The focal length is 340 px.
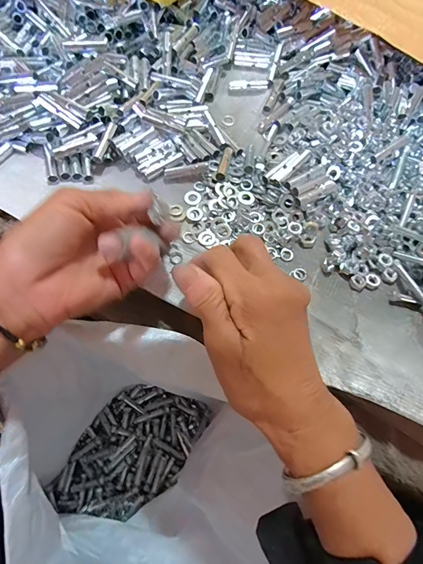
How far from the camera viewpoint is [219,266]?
0.708 ft

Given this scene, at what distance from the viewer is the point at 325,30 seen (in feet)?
1.28

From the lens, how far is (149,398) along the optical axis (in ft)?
1.84

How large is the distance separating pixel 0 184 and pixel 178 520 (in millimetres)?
404

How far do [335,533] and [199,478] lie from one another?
23.6 centimetres

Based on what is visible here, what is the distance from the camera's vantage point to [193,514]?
38.6cm

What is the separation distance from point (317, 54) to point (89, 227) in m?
0.34

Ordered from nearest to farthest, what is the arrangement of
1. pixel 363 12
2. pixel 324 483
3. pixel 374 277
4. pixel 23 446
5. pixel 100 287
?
pixel 324 483, pixel 100 287, pixel 23 446, pixel 374 277, pixel 363 12

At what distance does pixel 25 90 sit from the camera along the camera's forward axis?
32.8cm

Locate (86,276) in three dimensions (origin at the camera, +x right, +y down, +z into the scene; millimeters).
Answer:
(-82, -4, 225)

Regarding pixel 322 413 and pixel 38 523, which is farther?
pixel 38 523

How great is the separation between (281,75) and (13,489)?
46.3cm

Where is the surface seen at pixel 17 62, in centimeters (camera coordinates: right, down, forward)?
(-19.3, -21.8, 34.1)

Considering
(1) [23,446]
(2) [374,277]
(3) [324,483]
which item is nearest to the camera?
(3) [324,483]

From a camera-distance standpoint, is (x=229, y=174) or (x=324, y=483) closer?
(x=324, y=483)

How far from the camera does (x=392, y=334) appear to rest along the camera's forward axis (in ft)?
0.93

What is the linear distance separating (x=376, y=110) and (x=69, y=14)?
35.1 centimetres

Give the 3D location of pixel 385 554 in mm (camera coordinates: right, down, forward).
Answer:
(90, 142, 179)

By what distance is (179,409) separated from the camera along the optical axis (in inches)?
22.34

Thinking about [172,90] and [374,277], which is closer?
[374,277]

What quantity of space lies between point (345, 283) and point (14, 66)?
38.5cm

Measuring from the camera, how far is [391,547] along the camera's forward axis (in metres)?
0.18

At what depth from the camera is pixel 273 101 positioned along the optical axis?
0.38m
